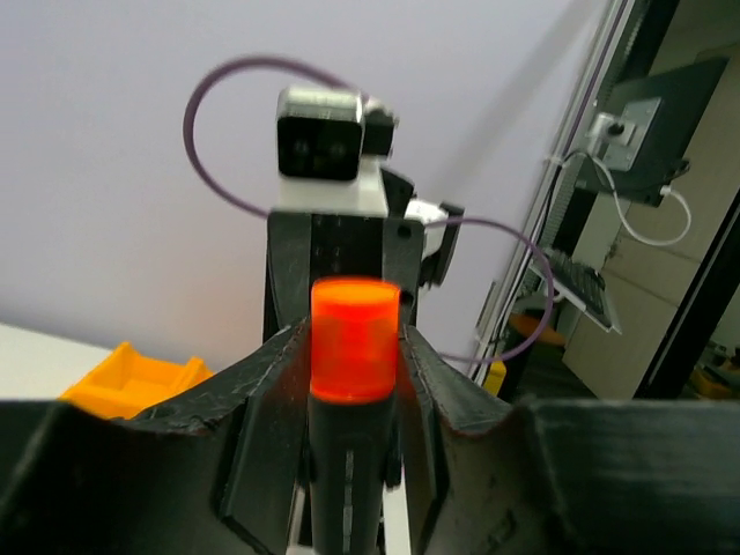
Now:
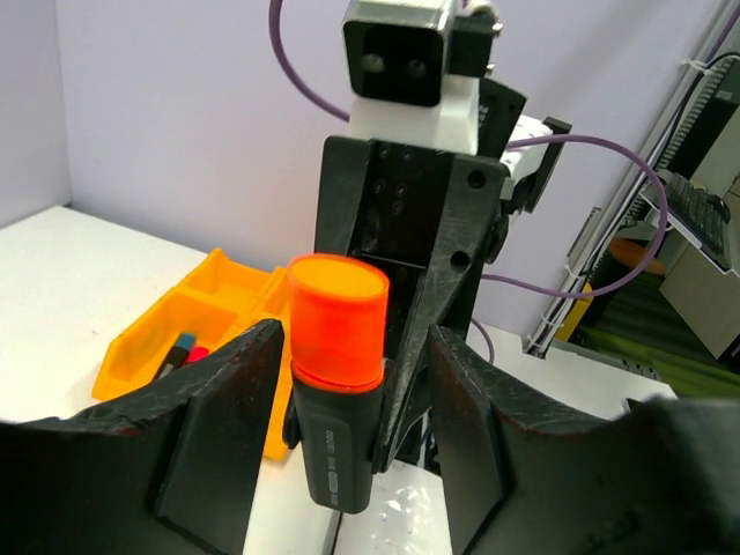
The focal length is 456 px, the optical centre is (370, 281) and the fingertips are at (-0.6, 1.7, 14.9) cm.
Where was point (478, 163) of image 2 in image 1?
[402, 221]
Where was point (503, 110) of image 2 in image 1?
[396, 193]
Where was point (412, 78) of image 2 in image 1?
[333, 158]
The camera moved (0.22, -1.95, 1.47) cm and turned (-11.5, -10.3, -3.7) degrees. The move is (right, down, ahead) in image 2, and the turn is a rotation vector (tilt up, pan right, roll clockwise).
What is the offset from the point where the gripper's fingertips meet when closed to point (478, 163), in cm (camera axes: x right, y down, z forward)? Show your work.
In image 1: (402, 221)
Lens distortion: small
Without the rotation = (402, 221) rotated by (11.5, 10.3, 3.7) degrees = (498, 126)
Disparity in y = 126 - 163 = -37 px
Pixels from centre = 126 - 281 = -155 px
Depth = (focal length * move down - pixels from centre * move ahead) / disparity = (456 * (-1.95) - (-155) * 1.47) / (-37) = (-889.2 - (-227.85)) / (-37) = -661.35 / (-37) = 17.9 cm
Right of the camera = (x - centre x) * depth / focal length = (478 - 370) * 17.9 / 456 = 4.2 cm
Down from the camera = (y - centre y) * depth / focal length = (163 - 281) * 17.9 / 456 = -4.6 cm
From the fingertips = (right, down, depth) - fingertips = (4.2, -4.6, 17.9) - (-0.6, 1.7, 14.9) = (4.8, -6.3, 3.0) cm
Between the fingers? no
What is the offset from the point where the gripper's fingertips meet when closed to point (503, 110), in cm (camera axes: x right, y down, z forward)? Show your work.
In image 1: (396, 193)
Lens distortion: small, but the parallax is too slight for a reliable depth
Depth by eye ~ 25.1 cm
Right of the camera = (x - centre x) * depth / focal length = (503 - 370) * 25.1 / 456 = 7.3 cm
Down from the camera = (y - centre y) * depth / focal length = (110 - 281) * 25.1 / 456 = -9.4 cm
From the fingertips = (right, down, depth) - fingertips = (7.3, -9.4, 25.1) - (-0.6, 1.7, 14.9) = (7.9, -11.1, 10.2) cm
Between the fingers? no
